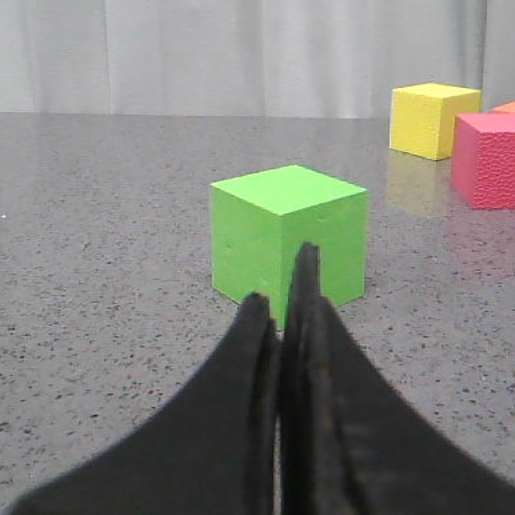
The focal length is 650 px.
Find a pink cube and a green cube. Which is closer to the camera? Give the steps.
Pink cube: at (507, 152), depth ≈ 47.4 cm
Green cube: at (272, 210), depth ≈ 30.7 cm
Comparison: 30.7 < 47.4
Answer: green cube
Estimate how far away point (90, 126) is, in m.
0.73
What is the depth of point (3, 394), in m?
0.27
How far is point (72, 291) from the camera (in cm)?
35.8
